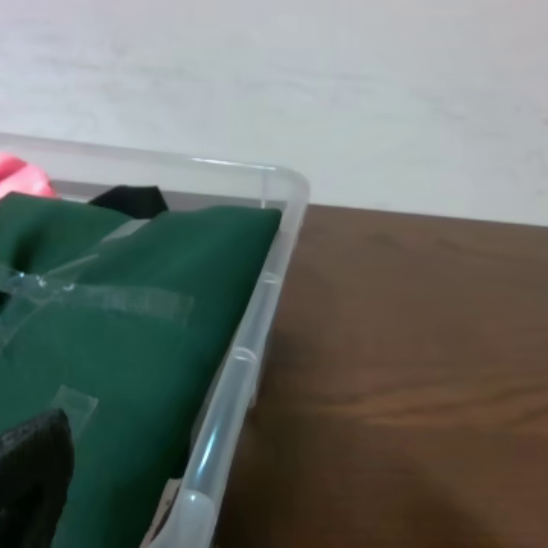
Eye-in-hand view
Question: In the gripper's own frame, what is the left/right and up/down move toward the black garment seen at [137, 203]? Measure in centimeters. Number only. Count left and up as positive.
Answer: [11.9, -2.3]

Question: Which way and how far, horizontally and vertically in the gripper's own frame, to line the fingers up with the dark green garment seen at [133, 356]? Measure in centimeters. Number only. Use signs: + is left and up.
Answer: [6.1, -2.4]

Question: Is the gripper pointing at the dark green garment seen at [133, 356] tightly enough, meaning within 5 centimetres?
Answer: No

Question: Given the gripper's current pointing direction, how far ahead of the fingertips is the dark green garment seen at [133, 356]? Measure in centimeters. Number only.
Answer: 6.7

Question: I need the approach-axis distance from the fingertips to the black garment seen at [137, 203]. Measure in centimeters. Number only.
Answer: 24.5

